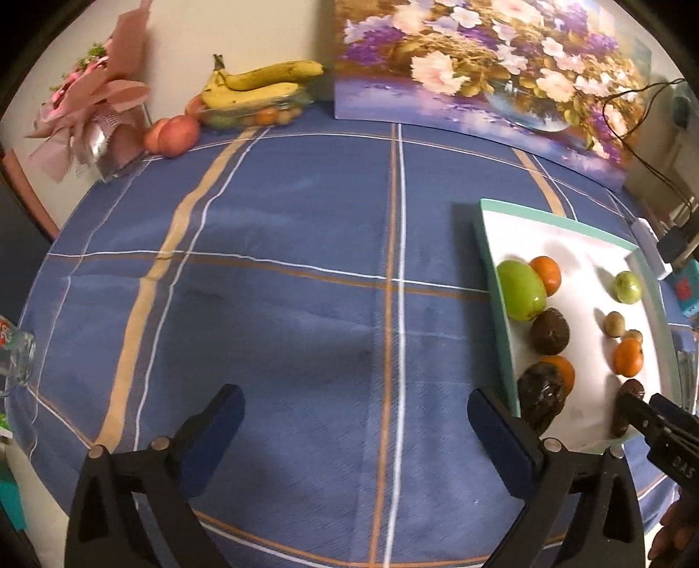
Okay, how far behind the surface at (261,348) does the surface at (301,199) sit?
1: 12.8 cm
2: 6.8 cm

2

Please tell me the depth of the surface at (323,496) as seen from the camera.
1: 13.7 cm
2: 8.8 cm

1

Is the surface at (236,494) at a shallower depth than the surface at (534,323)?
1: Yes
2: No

1

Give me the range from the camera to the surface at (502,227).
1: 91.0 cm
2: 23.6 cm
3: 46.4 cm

2

